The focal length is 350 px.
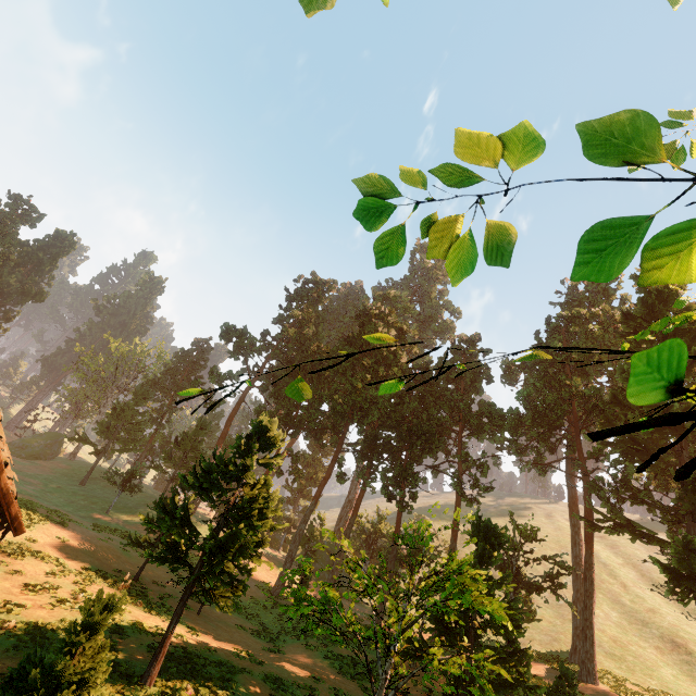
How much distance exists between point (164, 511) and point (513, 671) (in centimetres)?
1332

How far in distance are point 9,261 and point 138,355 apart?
1110 inches

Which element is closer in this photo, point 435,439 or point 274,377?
point 435,439

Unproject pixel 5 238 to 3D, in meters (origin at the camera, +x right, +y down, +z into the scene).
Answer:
(-58.75, -18.78, 59.78)

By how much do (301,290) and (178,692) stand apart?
4359 cm

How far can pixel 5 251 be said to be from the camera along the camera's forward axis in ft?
200

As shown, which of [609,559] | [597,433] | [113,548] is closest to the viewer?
[597,433]

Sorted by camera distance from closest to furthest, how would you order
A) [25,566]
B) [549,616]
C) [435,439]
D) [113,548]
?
[25,566], [113,548], [435,439], [549,616]

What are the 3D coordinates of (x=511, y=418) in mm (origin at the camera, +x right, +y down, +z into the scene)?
(14756, 6324, 31375)

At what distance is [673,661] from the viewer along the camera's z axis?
96.9 feet

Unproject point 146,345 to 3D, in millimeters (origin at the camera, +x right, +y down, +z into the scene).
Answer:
(-38477, -519, 66375)

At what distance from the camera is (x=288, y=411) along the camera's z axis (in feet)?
120

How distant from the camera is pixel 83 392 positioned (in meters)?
63.3

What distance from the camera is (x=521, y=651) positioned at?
1333 centimetres

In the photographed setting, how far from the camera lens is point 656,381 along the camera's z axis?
1.00 m

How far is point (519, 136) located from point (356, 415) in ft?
103

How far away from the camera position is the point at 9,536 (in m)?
18.7

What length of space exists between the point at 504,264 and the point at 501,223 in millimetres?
186

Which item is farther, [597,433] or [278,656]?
[278,656]

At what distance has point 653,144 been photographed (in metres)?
1.10

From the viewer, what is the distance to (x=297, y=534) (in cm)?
3098

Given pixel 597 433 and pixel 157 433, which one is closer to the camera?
pixel 597 433

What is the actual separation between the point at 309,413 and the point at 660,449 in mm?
36232
